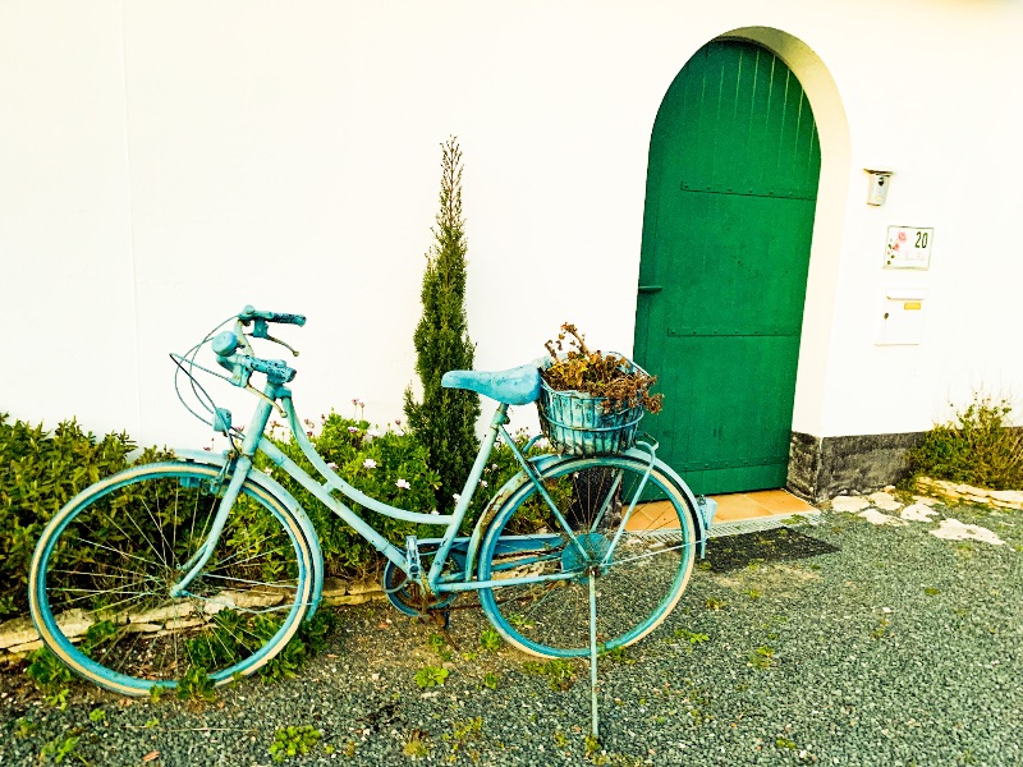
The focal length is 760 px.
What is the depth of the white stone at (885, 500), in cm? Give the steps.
Edge pixels: (870, 494), (900, 508)
Real size ≈ 23.6 cm
Apparent size = sqrt((900 - 870)^2 + (508 - 494)^2) = 33 px
Depth = focal length * real size / apparent size = 760 * 23.6 / 33 = 543.5 cm
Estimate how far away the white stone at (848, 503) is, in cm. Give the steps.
Edge pixels: (831, 503), (870, 505)
Real size ≈ 27.5 cm
Apparent size = sqrt((870 - 831)^2 + (505 - 503)^2) = 39 px
Depth = focal length * real size / apparent size = 760 * 27.5 / 39 = 535.9 cm
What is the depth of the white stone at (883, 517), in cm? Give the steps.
Edge pixels: (862, 511), (898, 525)
Real size ≈ 26.1 cm
Apparent size = sqrt((898 - 862)^2 + (525 - 511)^2) = 39 px
Depth = focal length * real size / apparent size = 760 * 26.1 / 39 = 508.6 cm
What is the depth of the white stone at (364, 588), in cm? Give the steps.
Edge pixels: (348, 590), (381, 588)
Real size ≈ 15.9 cm
Apparent size = sqrt((381 - 348)^2 + (590 - 588)^2) = 33 px
Depth = focal length * real size / apparent size = 760 * 15.9 / 33 = 366.2 cm
